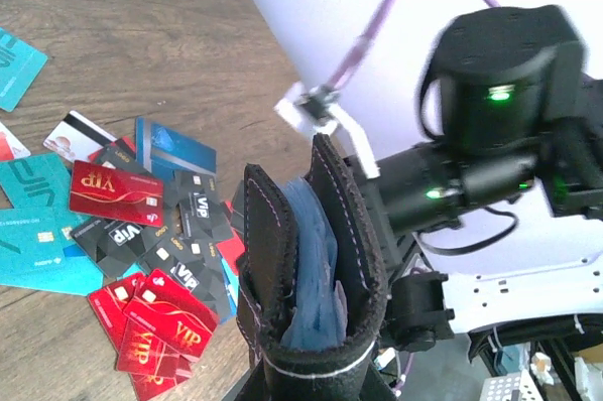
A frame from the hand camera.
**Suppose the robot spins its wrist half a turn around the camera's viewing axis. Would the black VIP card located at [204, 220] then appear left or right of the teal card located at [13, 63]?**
Left

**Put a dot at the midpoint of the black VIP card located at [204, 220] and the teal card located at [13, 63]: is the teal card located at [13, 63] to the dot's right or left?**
Left

